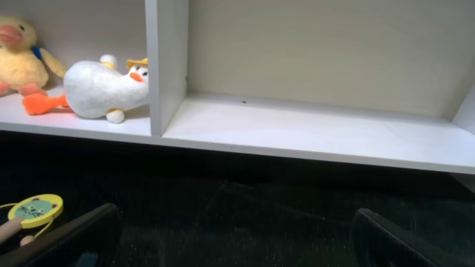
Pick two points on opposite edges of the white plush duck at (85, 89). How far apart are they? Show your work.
Actual size ≈ 7.3 cm
Endpoints: (83, 117), (89, 60)
Apparent size = sqrt((89 - 83)^2 + (117 - 60)^2) = 57 px
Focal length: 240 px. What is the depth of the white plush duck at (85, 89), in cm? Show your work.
Distance = focal length * actual size / apparent size = 240 * 7.3 / 57 = 30.7 cm
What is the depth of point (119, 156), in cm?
42.6
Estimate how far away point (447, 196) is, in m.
0.41
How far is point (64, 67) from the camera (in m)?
0.41
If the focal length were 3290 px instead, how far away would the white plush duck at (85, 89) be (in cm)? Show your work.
Distance = focal length * actual size / apparent size = 3290 * 7.3 / 57 = 421.4 cm
